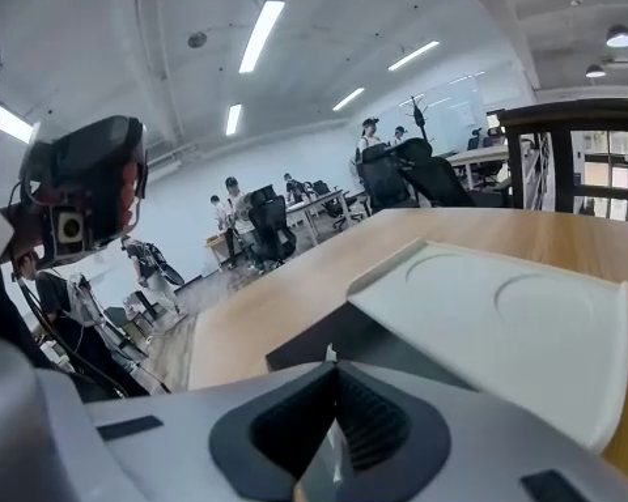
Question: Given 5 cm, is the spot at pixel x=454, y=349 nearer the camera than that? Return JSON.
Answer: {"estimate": false}

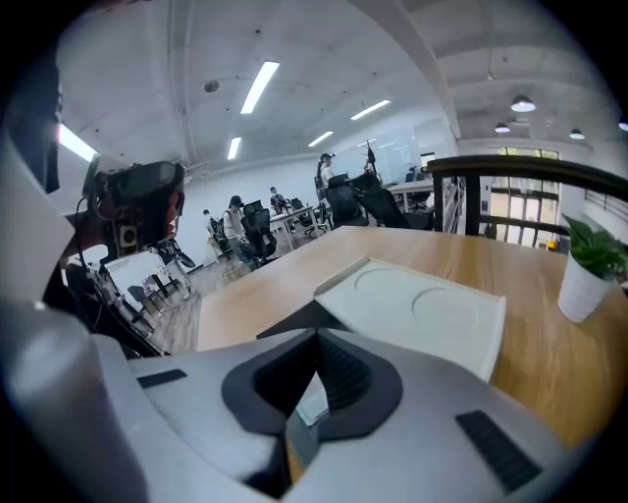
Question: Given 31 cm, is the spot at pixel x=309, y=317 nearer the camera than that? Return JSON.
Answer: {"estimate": true}

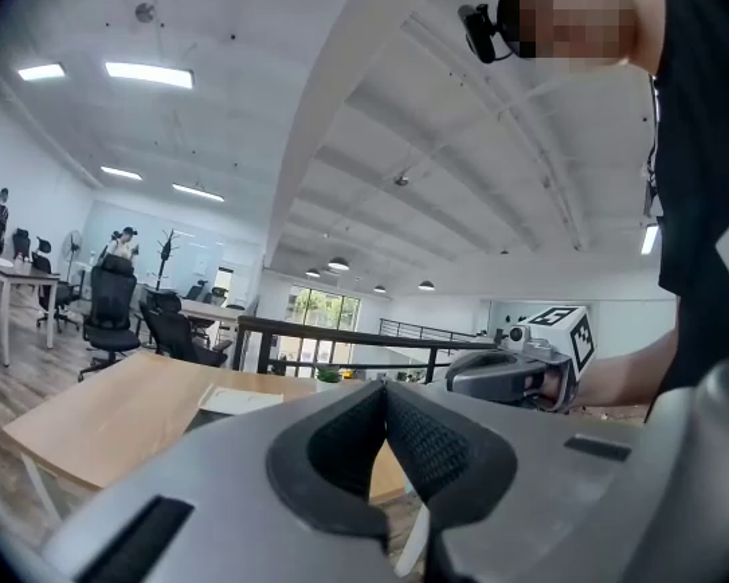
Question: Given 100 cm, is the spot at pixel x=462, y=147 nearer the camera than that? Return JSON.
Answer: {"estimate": false}

